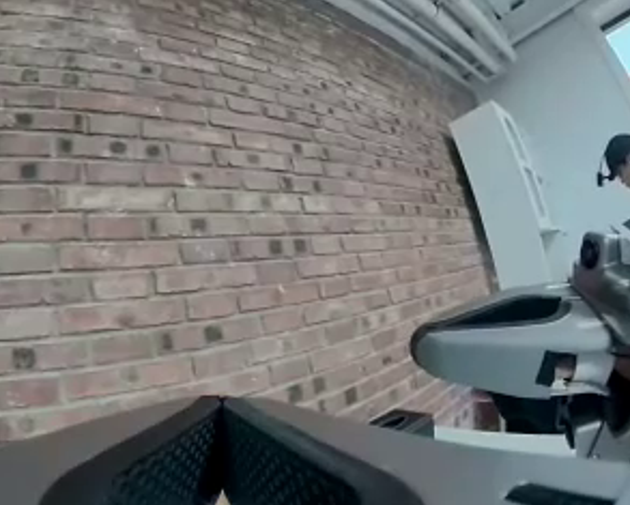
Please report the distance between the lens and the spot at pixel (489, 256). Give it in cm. 174.0 cm
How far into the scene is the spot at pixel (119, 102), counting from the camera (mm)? 597 mm
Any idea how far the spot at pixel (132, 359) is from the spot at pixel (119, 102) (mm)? 566 mm
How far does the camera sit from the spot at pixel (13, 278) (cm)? 40.1 cm
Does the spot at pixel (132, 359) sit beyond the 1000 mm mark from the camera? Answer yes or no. no
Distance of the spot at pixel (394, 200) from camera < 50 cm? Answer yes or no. no
